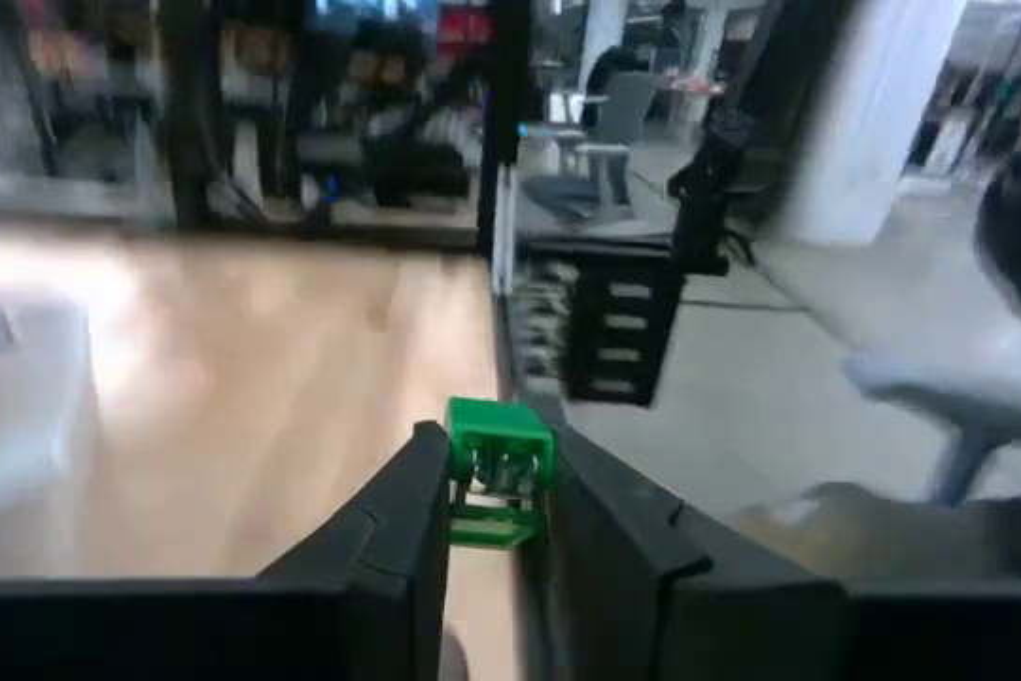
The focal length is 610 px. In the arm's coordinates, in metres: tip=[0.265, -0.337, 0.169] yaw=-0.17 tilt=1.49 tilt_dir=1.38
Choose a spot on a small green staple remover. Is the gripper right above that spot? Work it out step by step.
Small green staple remover: at (492, 471)
Going straight down, the gripper lands at: (498, 453)
Error right in the picture ≈ -0.002 m
Error up in the picture ≈ -0.011 m
Picture right, in the arm's axes = (cos(yaw), sin(yaw)) = (cos(-0.17), sin(-0.17)) = (0.986, -0.169)
Picture up, in the arm's axes = (-sin(yaw), cos(yaw)) = (0.169, 0.986)
Move = error right × picture right + error up × picture up = -0.002 × (0.986, -0.169) + (-0.011) × (0.169, 0.986) = (-0.004, -0.011) m
New position = tip + move = (0.265, -0.337) + (-0.004, -0.011) = (0.261, -0.348) m
Length of the move = √((-0.004)² + (-0.011)²) = 0.012 m
Lined up (within 0.02 m)? 0.012 < 0.02, so yes
